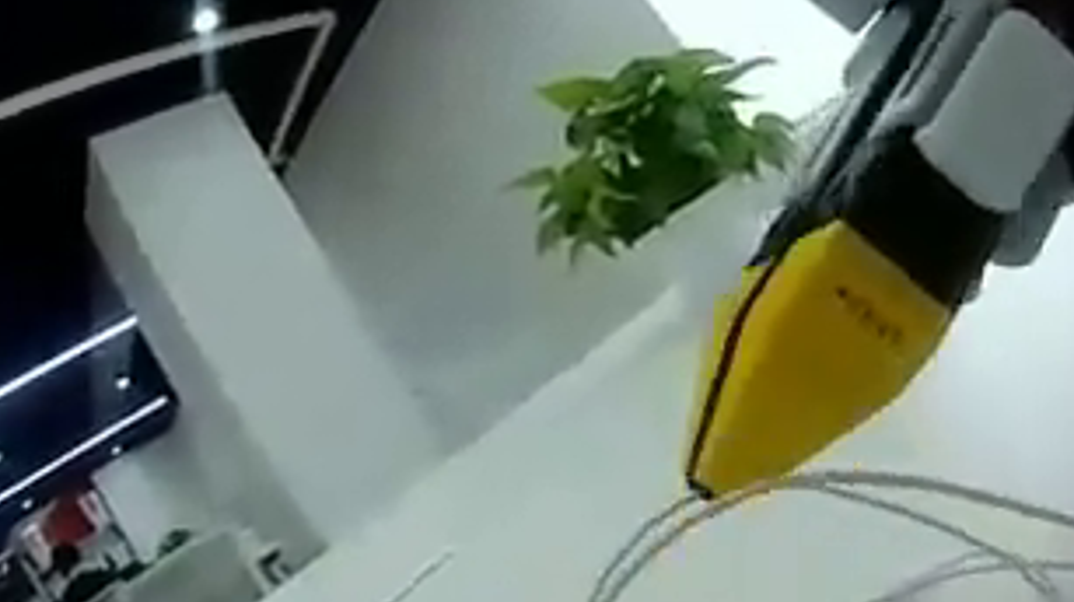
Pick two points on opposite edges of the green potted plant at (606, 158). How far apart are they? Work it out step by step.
Actual span ≈ 30.3 cm
Edge pixels: (531, 187), (740, 109)
Span in the image = √((740 − 531)² + (187 − 109)²) = 223 px
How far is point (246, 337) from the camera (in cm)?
270.8
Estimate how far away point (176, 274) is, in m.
2.624
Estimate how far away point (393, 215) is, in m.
3.802
